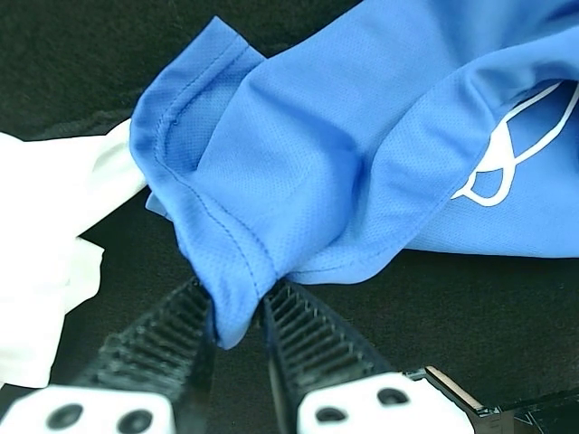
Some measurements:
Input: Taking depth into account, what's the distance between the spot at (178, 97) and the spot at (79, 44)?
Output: 7.4 cm
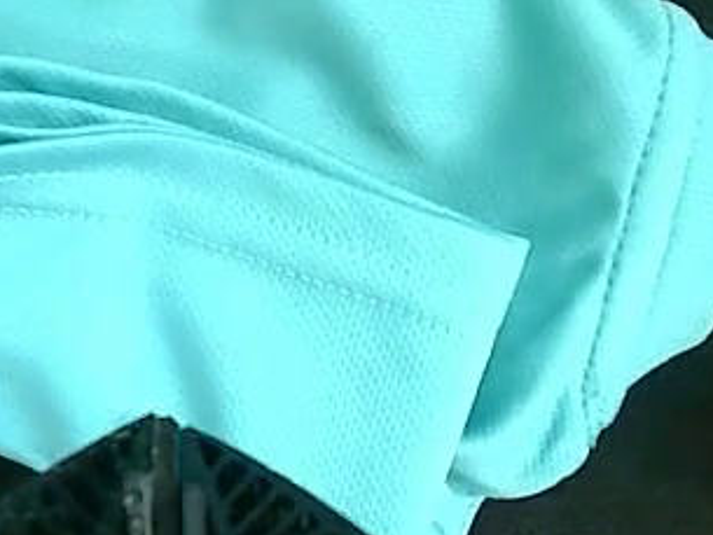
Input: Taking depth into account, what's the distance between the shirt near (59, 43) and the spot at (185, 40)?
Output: 2.1 cm
